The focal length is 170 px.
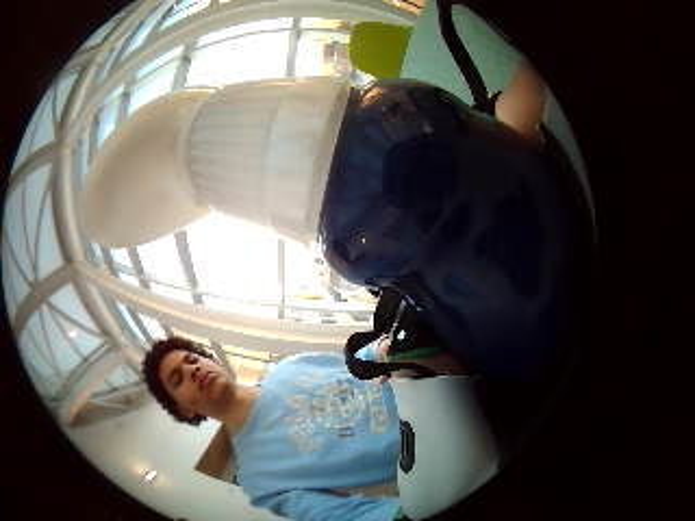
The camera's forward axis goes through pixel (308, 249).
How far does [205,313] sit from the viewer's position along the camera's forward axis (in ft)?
5.021

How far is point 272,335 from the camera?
4.757 ft

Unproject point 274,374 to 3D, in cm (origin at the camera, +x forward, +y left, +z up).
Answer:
(43.3, 10.2, -38.5)

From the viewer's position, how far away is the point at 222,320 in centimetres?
152.2

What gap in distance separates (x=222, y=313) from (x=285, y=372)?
1481mm

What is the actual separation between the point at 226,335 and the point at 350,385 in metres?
1.471

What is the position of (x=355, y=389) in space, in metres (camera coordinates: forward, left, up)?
(0.336, -0.118, -0.358)

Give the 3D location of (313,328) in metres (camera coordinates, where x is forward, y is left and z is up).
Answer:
(1.596, -0.056, -0.807)

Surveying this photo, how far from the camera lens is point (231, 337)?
55.82 inches

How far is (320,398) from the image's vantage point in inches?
13.06

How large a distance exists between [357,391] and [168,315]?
1923mm

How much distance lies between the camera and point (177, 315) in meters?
1.361

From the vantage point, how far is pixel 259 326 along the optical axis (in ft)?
5.130

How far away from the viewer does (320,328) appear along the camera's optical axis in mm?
1602

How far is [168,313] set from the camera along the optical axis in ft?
4.440
